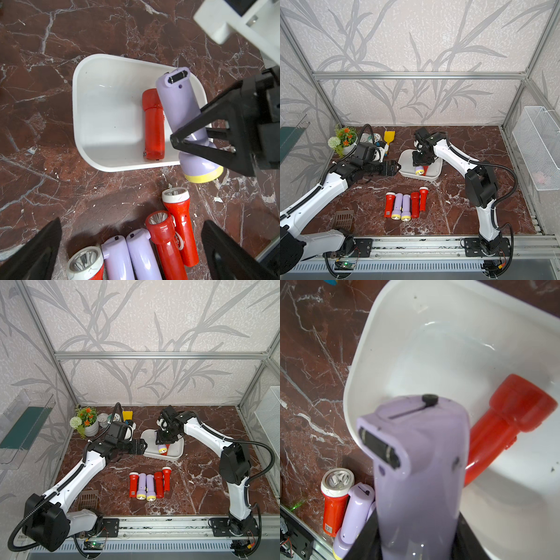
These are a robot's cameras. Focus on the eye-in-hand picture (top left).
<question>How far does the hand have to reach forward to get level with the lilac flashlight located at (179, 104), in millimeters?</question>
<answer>approximately 101 mm</answer>
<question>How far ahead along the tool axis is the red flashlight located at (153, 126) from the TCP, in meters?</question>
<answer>approximately 0.201 m</answer>
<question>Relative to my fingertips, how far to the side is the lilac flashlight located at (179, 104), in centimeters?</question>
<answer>5.1 cm to the right</answer>
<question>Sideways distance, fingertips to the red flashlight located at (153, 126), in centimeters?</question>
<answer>4.2 cm to the right</answer>
